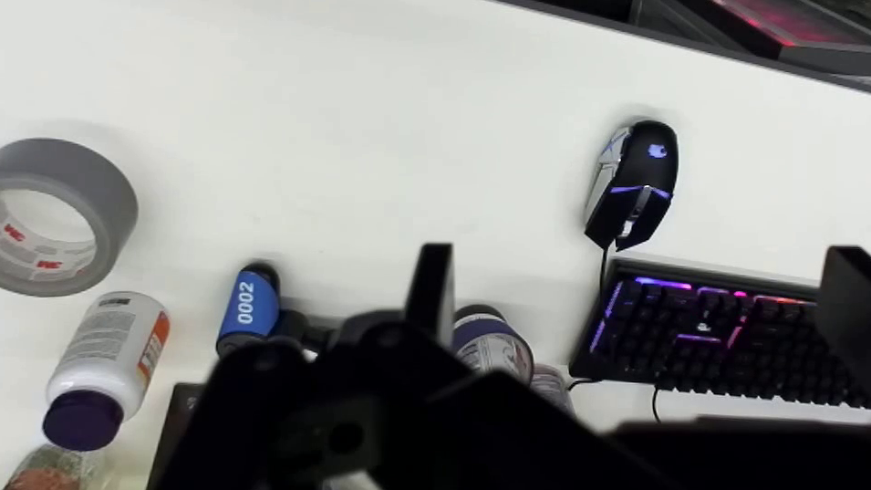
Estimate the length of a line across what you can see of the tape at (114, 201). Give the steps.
Actual span ≈ 11.3 cm
Opposite edges: (1, 287), (78, 144)
Apparent span = √((78 - 1)² + (287 - 144)²) = 162 px
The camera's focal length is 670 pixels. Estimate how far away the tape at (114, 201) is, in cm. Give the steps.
Depth = focal length · actual span / apparent span = 670 · 11.3 / 162 = 46.7 cm
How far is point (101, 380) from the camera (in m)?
0.469
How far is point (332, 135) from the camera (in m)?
0.495
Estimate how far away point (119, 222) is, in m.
0.466
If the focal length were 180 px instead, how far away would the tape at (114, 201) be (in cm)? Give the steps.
Depth = focal length · actual span / apparent span = 180 · 11.3 / 162 = 12.6 cm
